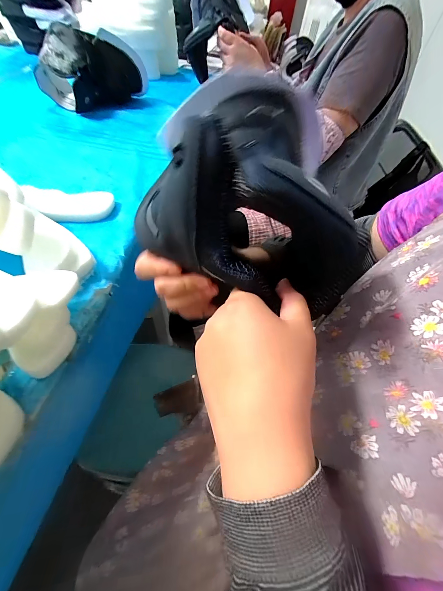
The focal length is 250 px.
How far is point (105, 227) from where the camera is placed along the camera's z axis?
1.507 feet

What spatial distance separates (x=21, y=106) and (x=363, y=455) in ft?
3.623

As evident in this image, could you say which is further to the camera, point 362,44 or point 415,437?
point 362,44

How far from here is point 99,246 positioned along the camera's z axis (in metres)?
0.430

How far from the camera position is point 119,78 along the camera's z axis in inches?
29.80

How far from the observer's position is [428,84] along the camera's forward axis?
0.825m

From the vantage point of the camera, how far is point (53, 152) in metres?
0.604

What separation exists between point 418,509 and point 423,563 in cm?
2.3

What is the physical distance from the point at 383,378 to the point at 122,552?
0.469m

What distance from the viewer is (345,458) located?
0.632ft

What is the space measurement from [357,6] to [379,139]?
0.930 feet

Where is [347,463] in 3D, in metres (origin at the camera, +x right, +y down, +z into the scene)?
(0.094, 0.126, 0.190)

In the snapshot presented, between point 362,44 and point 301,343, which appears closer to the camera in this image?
point 301,343

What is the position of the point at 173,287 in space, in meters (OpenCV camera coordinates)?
(-0.044, -0.007, 0.231)

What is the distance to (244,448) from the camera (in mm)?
134

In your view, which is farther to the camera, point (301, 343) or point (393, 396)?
point (393, 396)

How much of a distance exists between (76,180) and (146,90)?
520mm

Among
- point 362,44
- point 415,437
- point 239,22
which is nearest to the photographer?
point 415,437

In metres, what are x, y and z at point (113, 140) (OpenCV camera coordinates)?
(-0.279, -0.399, 0.656)

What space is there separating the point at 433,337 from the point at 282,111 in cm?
24.3

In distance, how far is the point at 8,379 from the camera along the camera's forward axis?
296 mm

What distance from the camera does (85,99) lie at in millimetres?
695

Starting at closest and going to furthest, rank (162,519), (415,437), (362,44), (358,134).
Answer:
(415,437)
(162,519)
(362,44)
(358,134)
